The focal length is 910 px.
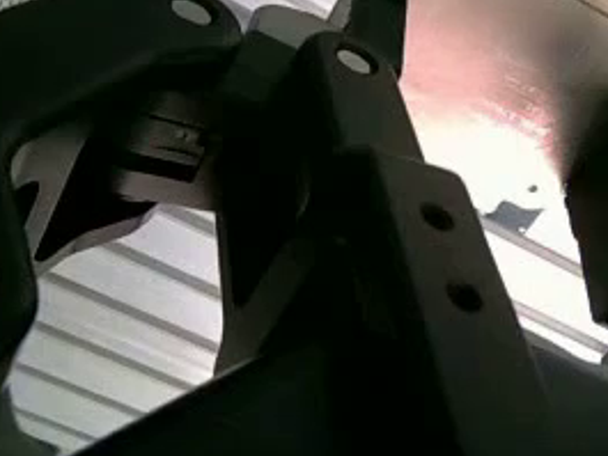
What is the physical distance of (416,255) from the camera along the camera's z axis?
8.0cm

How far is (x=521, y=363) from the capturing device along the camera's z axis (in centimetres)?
7.4

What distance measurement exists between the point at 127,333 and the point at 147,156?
17.76 inches

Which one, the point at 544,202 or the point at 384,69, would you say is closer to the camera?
the point at 384,69

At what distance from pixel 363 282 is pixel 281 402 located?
0.047 ft

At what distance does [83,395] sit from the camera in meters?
0.586

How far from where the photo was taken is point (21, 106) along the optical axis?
8.6 centimetres

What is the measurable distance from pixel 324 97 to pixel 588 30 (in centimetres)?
5.7

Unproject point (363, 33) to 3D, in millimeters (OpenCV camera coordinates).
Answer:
(8, -26, 118)

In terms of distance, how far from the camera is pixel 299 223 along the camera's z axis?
96 millimetres

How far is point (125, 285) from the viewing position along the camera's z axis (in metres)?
0.521

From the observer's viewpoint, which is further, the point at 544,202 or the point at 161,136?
the point at 544,202

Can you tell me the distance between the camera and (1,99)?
85 mm

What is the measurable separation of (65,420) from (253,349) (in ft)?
1.755

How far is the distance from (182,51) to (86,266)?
429 millimetres

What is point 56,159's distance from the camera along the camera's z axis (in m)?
0.094

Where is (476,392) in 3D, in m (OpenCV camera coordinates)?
(0.013, 0.012, 0.069)

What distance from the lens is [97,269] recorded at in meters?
0.516

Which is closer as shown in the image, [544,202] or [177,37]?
[177,37]

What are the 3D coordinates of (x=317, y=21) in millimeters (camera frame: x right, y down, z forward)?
(2, -28, 124)
